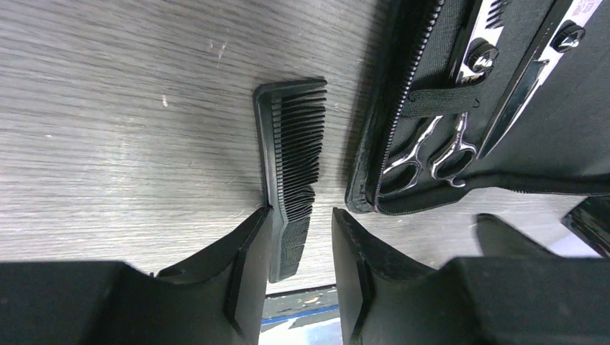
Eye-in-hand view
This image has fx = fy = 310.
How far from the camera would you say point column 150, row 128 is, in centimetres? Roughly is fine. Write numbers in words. Ten centimetres.
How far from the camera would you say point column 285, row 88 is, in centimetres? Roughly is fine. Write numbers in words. Ten centimetres.
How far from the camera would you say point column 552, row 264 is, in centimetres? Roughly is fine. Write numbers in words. Three centimetres.
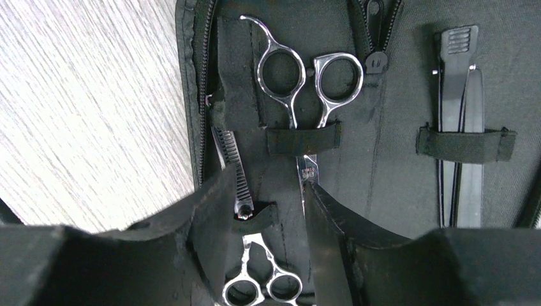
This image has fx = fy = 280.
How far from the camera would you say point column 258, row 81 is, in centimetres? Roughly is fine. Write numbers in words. Fourteen centimetres.
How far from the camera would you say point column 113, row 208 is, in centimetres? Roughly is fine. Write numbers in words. Sixteen centimetres.
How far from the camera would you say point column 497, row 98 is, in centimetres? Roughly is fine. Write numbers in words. Fifteen centimetres.
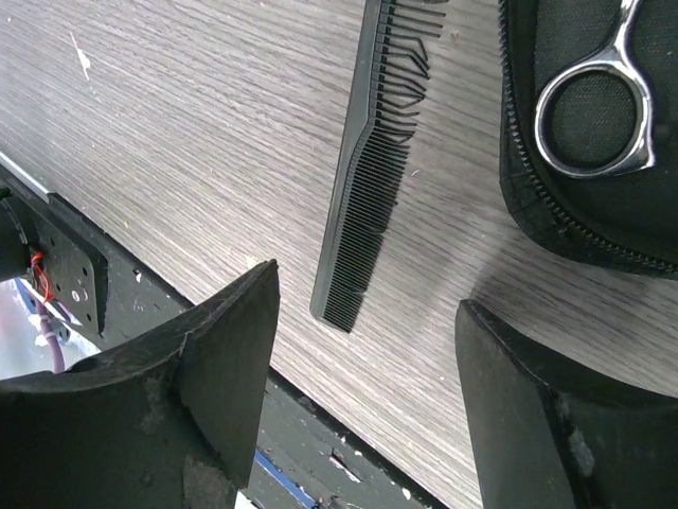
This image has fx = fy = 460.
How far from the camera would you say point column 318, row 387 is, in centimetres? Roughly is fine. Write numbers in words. Twenty-one centimetres.
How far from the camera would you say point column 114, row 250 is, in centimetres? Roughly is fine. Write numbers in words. Twenty-nine centimetres.
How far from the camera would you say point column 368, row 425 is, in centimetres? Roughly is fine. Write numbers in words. Twenty centimetres.
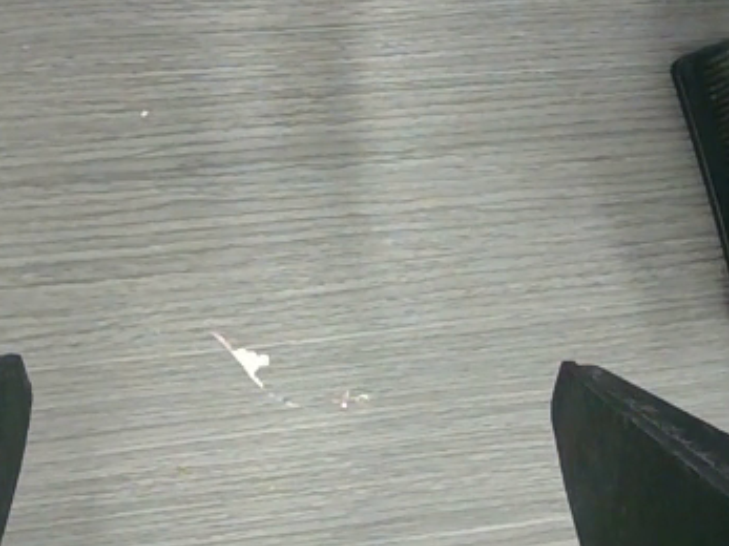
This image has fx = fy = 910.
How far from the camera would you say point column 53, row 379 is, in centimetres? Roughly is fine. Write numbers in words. Twenty-seven centimetres.
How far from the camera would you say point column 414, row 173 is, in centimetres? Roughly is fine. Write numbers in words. Twenty-eight centimetres.
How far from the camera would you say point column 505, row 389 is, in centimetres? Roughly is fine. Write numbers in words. Thirty-one centimetres.
